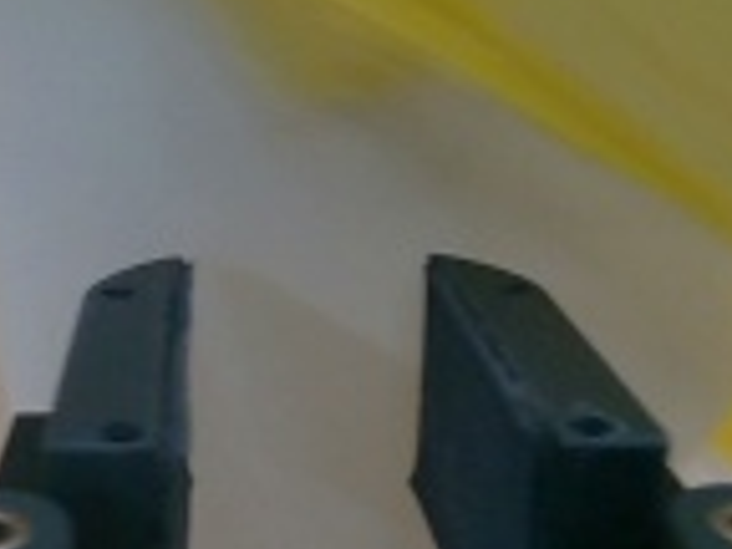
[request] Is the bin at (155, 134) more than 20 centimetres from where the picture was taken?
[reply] no
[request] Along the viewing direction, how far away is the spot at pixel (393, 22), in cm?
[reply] 10.2 centimetres
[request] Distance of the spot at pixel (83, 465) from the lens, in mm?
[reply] 72 millimetres
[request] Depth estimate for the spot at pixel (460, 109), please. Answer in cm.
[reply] 11.6 centimetres
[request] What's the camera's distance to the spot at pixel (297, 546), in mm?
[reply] 173 millimetres
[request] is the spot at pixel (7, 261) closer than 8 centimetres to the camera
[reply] no
